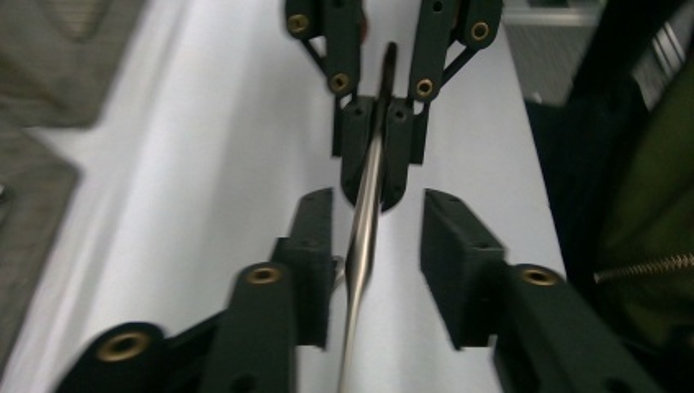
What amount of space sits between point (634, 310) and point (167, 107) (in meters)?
0.304

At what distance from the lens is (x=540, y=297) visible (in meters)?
0.063

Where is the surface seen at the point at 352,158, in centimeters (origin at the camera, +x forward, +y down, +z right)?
(12.1, -1.3, 0.2)

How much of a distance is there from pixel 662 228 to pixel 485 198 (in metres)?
0.105

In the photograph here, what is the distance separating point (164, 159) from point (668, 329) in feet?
0.964

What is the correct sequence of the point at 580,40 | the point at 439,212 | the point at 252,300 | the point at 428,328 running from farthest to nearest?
1. the point at 580,40
2. the point at 428,328
3. the point at 439,212
4. the point at 252,300

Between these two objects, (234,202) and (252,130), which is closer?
(234,202)

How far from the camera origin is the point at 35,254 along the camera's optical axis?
171mm

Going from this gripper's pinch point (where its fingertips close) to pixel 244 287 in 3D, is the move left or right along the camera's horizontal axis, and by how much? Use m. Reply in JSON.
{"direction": "left", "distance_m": 0.029}

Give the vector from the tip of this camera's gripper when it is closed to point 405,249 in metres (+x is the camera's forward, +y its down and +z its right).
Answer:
(0.066, 0.021, 0.019)

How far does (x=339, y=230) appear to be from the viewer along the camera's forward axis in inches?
7.23

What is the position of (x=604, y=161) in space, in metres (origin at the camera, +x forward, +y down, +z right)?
(0.265, -0.026, 0.196)

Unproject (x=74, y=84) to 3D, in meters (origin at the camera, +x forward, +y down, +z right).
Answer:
(0.197, -0.062, -0.152)

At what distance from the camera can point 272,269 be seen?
7.0cm

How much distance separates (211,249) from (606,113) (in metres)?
0.319

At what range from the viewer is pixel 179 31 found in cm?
25.2

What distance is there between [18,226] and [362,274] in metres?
0.168

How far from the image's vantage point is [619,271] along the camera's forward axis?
8.25 inches

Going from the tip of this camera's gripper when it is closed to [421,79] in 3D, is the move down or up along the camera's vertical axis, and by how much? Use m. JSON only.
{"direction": "up", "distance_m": 0.044}

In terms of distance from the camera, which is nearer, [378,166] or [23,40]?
[378,166]

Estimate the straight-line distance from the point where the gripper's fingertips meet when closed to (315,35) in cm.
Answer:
6.3

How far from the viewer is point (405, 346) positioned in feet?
0.521

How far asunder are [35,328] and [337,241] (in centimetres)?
14.9

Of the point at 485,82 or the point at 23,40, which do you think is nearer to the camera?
the point at 23,40

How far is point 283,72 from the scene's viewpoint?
0.761ft

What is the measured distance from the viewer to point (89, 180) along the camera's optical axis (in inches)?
7.91

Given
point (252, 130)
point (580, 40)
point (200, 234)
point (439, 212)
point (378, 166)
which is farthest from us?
point (580, 40)
